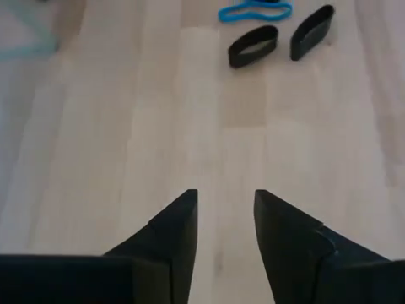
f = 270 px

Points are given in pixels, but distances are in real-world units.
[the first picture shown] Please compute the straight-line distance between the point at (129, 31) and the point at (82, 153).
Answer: 16.2 centimeters
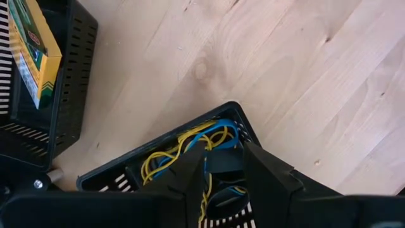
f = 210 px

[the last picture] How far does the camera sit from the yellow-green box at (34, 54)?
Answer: 15.9 centimeters
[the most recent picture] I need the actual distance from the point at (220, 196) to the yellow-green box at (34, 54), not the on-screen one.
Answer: 20.4 centimeters
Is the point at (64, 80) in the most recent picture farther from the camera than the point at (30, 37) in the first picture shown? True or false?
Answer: false
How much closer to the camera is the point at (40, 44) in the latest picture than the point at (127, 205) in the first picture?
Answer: 11.7 centimeters
